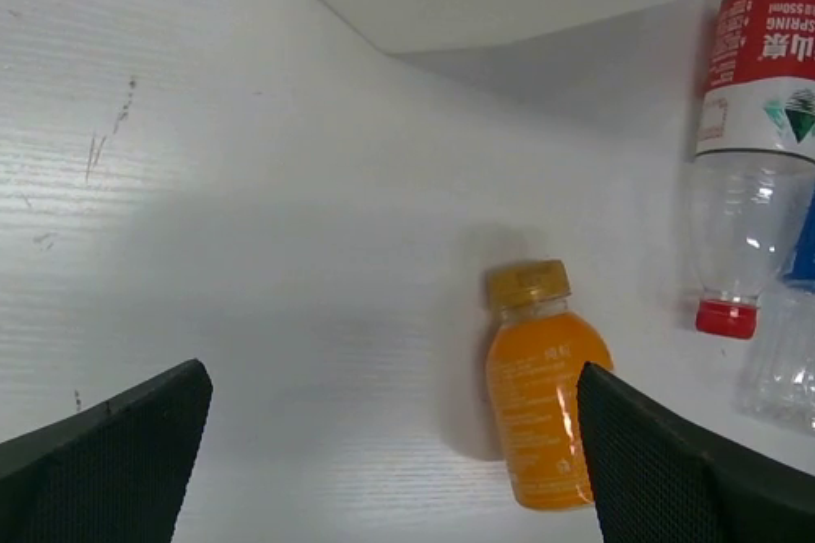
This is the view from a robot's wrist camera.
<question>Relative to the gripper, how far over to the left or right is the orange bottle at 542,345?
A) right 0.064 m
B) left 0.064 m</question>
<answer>A</answer>
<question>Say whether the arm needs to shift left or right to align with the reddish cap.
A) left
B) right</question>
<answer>B</answer>
